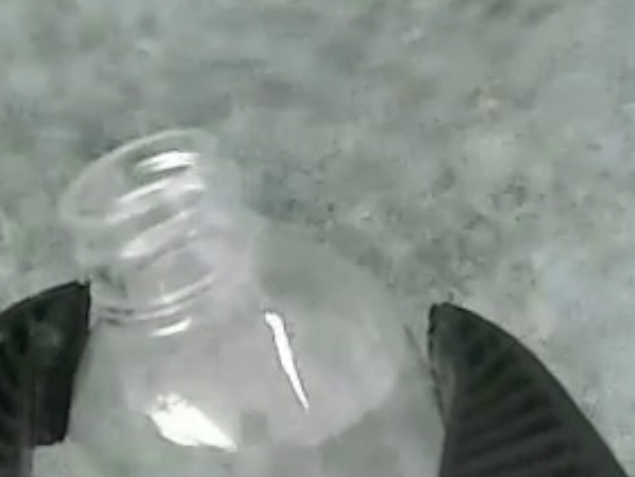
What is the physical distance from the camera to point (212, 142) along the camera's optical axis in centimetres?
13.3

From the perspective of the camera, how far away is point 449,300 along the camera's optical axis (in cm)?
15.1

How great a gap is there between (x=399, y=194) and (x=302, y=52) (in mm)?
25

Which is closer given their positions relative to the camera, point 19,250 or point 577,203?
point 19,250

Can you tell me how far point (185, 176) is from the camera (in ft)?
0.434

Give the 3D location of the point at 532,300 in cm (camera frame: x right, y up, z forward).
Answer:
(3.2, -0.9, 15.5)

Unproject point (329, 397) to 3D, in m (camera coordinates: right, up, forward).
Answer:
(0.002, -0.022, 0.141)

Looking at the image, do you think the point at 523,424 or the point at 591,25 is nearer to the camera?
the point at 523,424

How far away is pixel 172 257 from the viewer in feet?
0.428

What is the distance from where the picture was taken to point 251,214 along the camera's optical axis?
13.5 centimetres

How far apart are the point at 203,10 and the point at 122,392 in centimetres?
5.1

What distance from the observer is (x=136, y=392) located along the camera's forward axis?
13.5cm

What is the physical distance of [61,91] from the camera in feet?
0.414

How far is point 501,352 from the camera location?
4.76 inches

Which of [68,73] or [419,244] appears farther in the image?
[419,244]

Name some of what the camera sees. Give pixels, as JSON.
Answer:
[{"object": "clear bottle", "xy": [176, 295]}]

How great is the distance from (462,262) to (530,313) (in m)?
0.014
